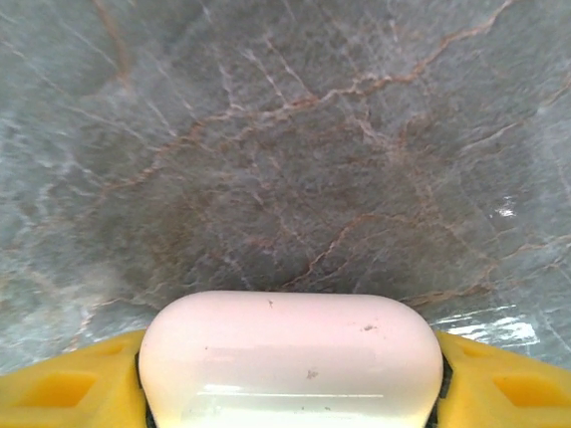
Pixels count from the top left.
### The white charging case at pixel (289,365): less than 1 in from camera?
nope

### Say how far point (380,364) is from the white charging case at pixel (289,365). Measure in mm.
about 16 mm

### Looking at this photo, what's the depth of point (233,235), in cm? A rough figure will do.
about 9 cm

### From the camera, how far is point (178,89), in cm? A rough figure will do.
about 7 cm

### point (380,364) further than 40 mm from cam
yep

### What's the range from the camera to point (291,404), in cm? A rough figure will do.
about 7 cm

